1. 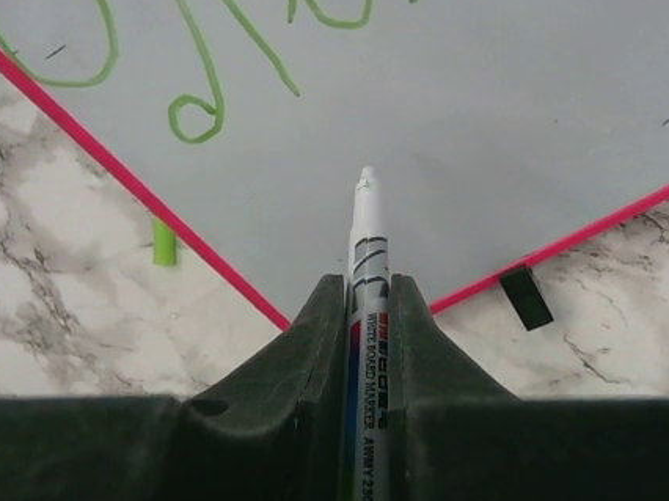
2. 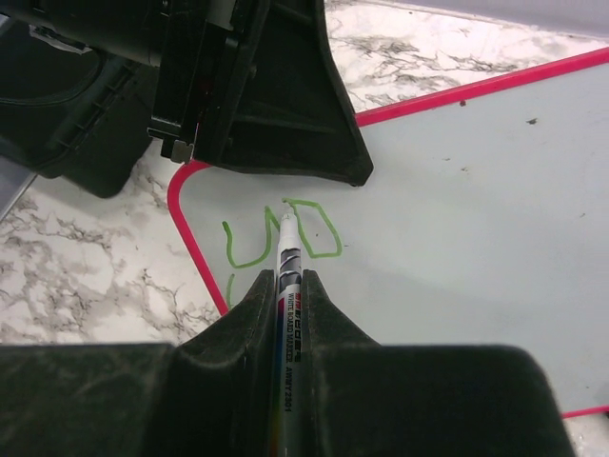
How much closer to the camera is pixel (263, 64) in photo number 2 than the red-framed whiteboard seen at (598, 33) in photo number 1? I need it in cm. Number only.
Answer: 7.0
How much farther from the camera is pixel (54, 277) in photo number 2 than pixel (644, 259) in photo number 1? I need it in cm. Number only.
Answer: 20.1
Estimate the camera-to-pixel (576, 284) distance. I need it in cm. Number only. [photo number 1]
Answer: 27.4
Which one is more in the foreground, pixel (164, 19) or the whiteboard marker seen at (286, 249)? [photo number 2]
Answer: pixel (164, 19)
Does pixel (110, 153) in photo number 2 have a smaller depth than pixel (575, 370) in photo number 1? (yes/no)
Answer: no
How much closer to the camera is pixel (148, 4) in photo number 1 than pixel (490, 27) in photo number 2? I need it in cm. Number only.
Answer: 28.9
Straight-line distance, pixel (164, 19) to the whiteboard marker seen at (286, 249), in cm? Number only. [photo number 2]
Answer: 9.1
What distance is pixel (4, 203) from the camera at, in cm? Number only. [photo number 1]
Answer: 47.5
